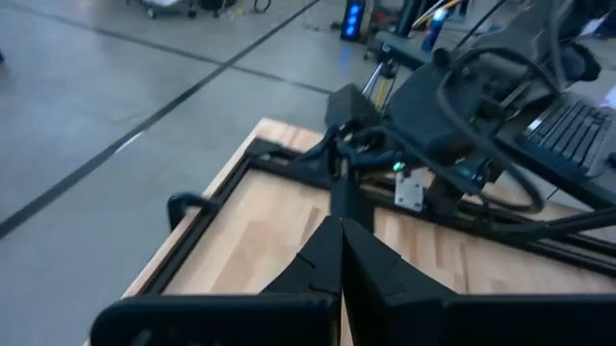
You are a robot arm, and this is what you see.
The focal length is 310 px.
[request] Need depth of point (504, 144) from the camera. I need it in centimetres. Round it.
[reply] 73 centimetres
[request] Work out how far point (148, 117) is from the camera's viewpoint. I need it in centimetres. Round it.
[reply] 213 centimetres
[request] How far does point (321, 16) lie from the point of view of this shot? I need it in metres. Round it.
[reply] 4.50 metres
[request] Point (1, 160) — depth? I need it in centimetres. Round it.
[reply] 163 centimetres
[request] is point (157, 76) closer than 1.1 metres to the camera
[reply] no
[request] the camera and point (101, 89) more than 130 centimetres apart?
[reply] yes
